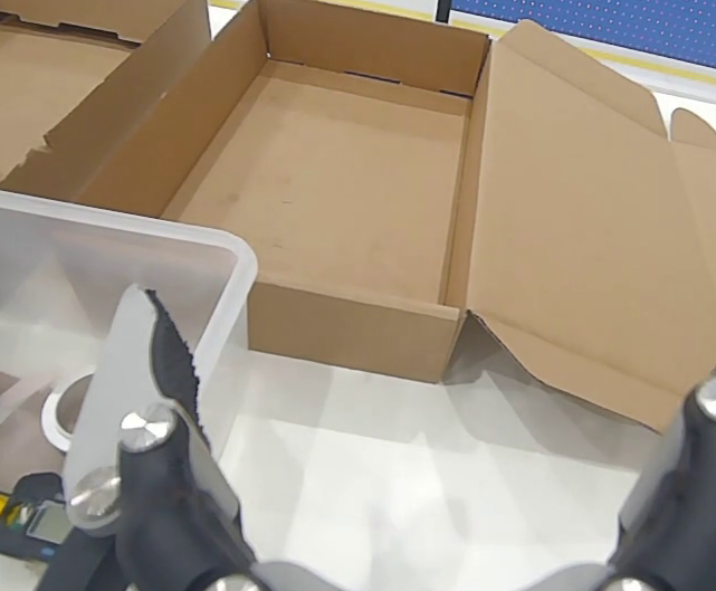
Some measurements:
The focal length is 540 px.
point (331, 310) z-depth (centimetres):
27.7
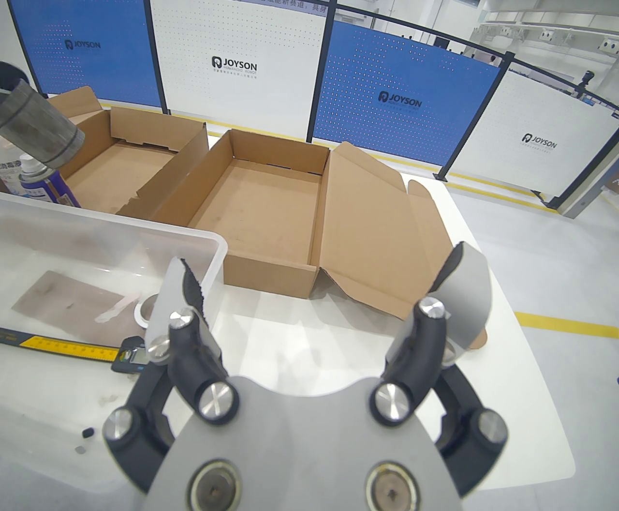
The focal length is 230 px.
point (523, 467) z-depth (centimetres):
21.3
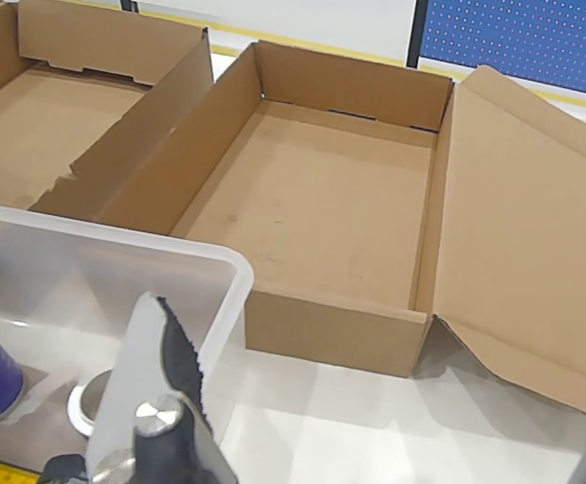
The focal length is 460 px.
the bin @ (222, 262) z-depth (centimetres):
24.9
